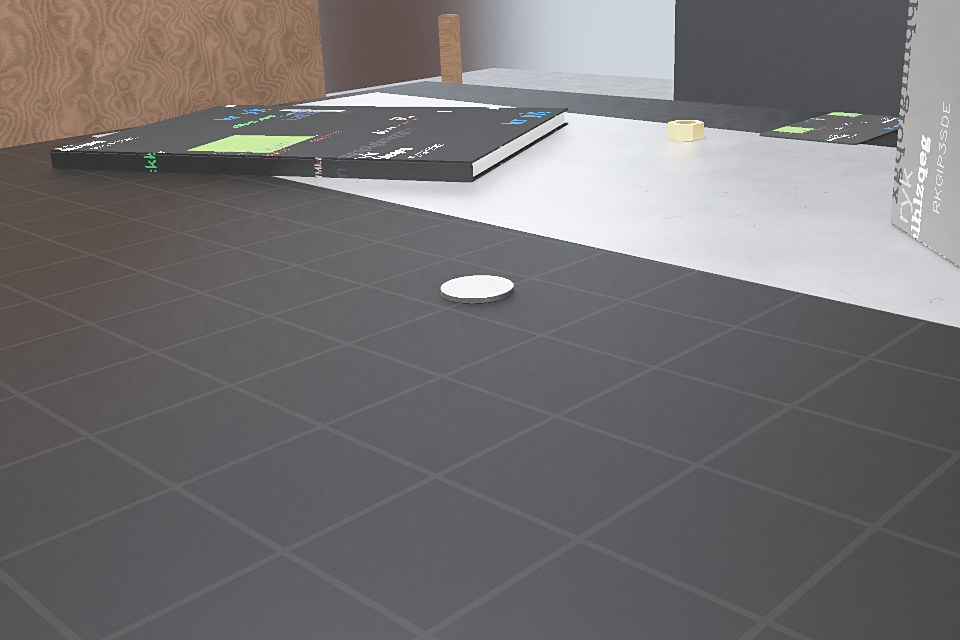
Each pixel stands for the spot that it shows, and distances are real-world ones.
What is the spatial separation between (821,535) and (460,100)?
0.585 m

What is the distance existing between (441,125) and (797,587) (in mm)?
435

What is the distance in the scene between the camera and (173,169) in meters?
0.531

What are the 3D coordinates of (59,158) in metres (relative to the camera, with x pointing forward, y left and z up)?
(0.553, 0.218, 0.084)

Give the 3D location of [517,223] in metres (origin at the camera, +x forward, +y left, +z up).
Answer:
(0.405, -0.014, 0.037)

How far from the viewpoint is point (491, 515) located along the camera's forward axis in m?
0.199

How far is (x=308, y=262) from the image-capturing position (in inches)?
14.45

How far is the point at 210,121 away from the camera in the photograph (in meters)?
0.626

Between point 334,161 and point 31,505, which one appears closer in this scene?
point 31,505

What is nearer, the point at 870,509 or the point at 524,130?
the point at 870,509

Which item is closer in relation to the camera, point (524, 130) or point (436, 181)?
point (436, 181)

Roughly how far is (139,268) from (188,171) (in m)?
0.171

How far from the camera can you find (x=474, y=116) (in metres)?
0.600

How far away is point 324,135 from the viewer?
22.06 inches

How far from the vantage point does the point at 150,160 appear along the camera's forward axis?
534mm

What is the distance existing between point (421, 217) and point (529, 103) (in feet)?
1.015

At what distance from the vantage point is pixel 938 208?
0.340m
